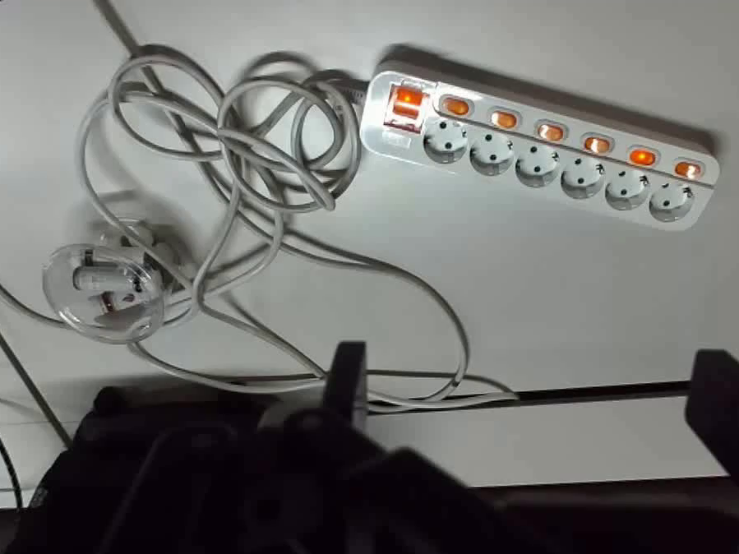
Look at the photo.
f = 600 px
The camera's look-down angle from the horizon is 57 deg.
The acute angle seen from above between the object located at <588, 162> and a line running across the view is 11 deg.
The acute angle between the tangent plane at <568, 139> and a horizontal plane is 3 deg.
